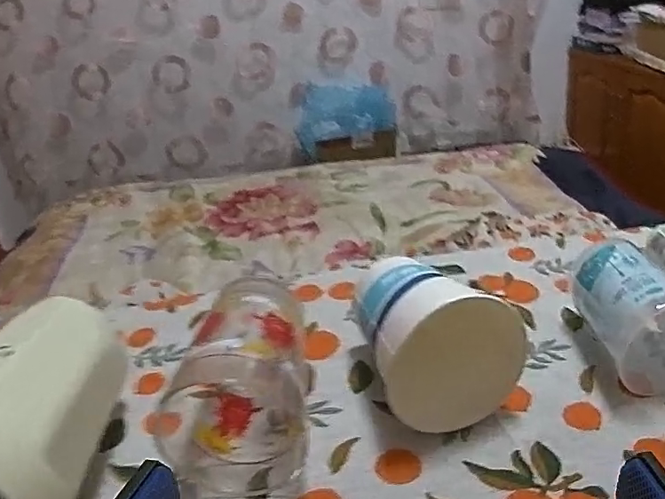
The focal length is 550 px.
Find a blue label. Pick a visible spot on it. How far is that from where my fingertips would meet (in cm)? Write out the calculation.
Where the fingertips would meet: at (399, 450), depth ≈ 13.1 cm
Blue label: at (392, 283), depth ≈ 27.4 cm
Forward = object depth − fingertip depth = 27.4 − 13.1 = 14.3 cm
Right of the fingertips ≈ -0.3 cm
Down from the fingertips ≈ -4.7 cm
Distance = √(forward² + right² + down²) = √(14.3² + (-0.3)² + (-4.7)²) = 15.1 cm
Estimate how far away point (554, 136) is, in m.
2.278
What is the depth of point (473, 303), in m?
0.234
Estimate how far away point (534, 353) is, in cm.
30.8
